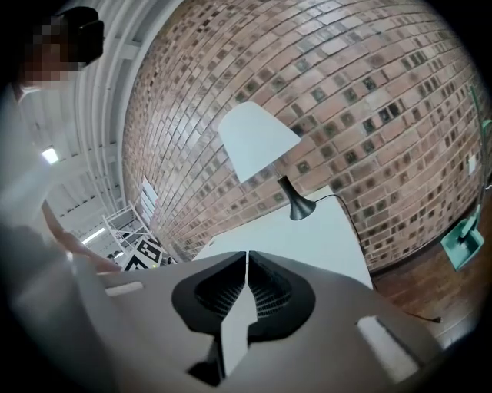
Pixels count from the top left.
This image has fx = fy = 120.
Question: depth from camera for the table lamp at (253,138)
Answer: about 25.0 cm

